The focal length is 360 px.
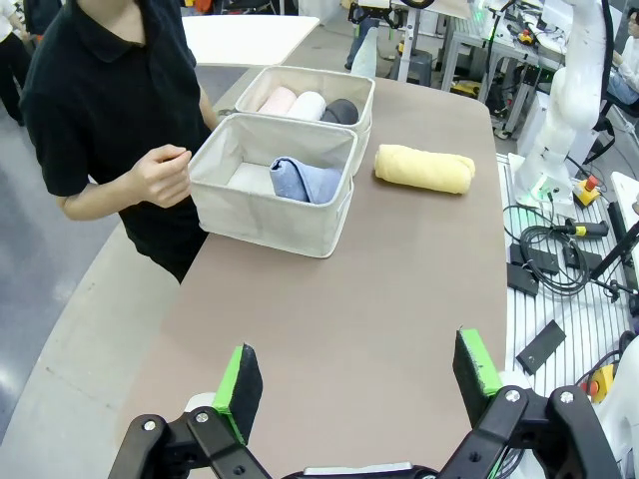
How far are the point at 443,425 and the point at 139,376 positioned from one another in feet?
1.633

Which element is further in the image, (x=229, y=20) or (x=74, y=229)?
(x=74, y=229)

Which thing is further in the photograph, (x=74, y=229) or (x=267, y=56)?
(x=74, y=229)

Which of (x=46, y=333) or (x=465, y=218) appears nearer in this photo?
(x=465, y=218)

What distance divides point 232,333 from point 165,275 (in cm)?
121.0

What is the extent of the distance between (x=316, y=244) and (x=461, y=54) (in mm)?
2593

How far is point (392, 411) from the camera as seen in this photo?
1.667ft

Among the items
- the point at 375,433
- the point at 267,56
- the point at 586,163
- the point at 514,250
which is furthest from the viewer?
the point at 586,163

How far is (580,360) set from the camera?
683 millimetres

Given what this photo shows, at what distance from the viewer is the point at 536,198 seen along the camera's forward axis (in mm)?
958

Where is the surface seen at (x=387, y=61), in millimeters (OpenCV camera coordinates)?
(641, -1668, 2984)

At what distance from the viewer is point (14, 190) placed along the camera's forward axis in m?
2.001

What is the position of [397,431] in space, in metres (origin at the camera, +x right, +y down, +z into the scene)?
(0.121, 0.285, 0.488)

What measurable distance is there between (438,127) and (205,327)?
2.585 ft

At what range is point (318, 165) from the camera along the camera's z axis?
0.774 meters

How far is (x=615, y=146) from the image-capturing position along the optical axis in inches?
97.47

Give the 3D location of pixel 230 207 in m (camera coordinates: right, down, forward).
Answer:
(-0.153, -0.064, 0.617)

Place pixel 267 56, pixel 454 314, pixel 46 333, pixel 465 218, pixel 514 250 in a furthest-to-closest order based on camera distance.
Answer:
pixel 46 333, pixel 267 56, pixel 514 250, pixel 465 218, pixel 454 314

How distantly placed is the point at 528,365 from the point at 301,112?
0.778 metres

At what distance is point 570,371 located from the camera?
0.668 meters

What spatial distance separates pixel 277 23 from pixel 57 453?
218.2 centimetres

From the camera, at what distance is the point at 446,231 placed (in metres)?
0.717

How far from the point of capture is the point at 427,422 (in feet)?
1.626
